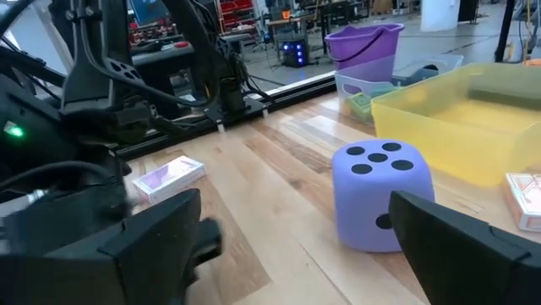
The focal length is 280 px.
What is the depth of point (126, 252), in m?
0.062
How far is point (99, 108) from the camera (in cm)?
23.4
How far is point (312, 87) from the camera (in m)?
0.712
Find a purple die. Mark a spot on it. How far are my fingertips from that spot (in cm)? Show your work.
Where the fingertips would meet: pixel (297, 200), depth ≈ 10.9 cm
Purple die: pixel (380, 166), depth ≈ 23.1 cm
Forward = object depth − fingertip depth = 23.1 − 10.9 = 12.2 cm
Right of the fingertips ≈ 8.2 cm
Down from the fingertips ≈ -0.7 cm
Total distance = √(forward² + right² + down²) = √(12.2² + 8.2² + (-0.7)²) = 14.7 cm
